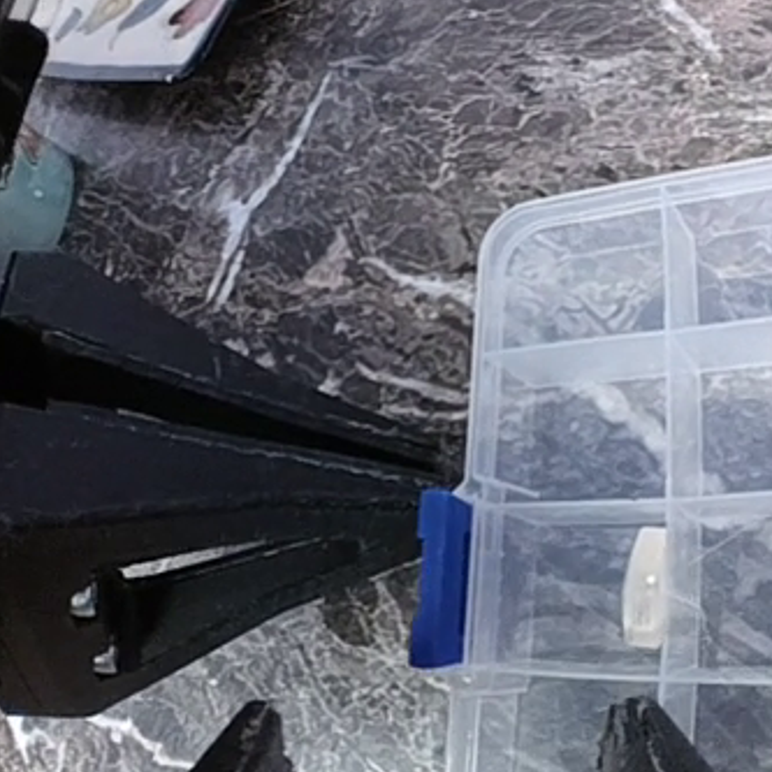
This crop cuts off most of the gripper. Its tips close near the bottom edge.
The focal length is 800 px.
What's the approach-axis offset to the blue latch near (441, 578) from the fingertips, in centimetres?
1.9cm
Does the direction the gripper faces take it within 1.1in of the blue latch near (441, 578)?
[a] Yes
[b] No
a
